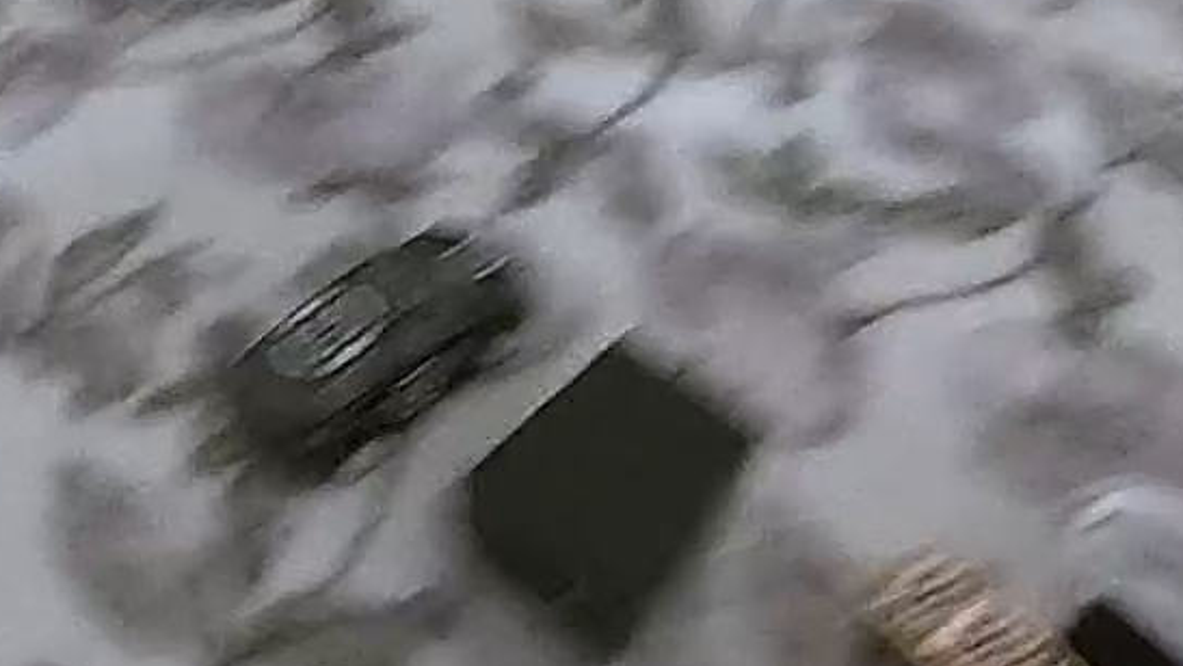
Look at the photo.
Find the distance between the black toy car and the camera. (Unit: millimeters) Roughly is fine. Reply in plain English.

273 mm from the camera.

What would you say the width of the black toy car is (millimeters)? Roughly is fine. Reply in plain English.

Looks like 33 mm.

How long is the black toy car in reality (millimeters)? Roughly is fine. Reply in plain English.

I make the black toy car about 70 mm.

